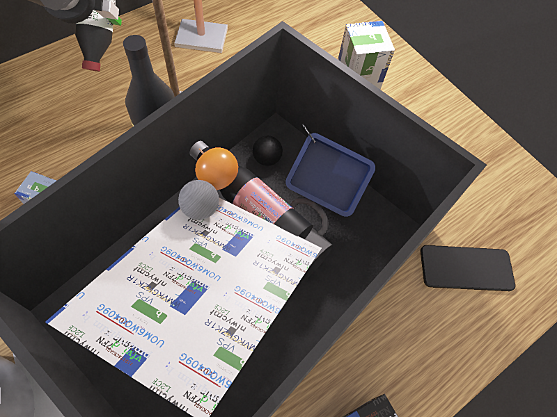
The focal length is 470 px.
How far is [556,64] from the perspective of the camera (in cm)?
199.6

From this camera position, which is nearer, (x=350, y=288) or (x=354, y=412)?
(x=354, y=412)

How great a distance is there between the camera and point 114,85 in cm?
98.1

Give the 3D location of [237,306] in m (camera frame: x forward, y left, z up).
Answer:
(0.578, 0.050, -0.120)

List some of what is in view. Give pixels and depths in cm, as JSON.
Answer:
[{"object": "tray", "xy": [330, 174], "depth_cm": 78.0}, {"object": "bottle", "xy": [94, 39], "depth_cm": 80.3}, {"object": "ball", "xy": [198, 199], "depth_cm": 64.0}]

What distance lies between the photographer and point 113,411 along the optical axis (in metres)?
0.684

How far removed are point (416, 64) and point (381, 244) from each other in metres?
0.462

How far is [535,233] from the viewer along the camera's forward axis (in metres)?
0.878

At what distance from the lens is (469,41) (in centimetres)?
203.1

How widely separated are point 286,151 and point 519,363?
103.1cm

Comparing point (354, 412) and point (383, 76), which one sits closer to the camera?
point (354, 412)

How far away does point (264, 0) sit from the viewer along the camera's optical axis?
112.8 centimetres

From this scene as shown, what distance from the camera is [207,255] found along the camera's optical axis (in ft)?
2.069

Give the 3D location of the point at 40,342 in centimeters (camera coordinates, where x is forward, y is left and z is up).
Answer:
(62.3, 31.5, -17.7)

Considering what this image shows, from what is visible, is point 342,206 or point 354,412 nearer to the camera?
point 354,412

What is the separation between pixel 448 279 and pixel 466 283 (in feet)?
0.104

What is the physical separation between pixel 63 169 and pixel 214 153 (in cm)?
37.4

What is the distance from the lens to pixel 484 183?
0.923m
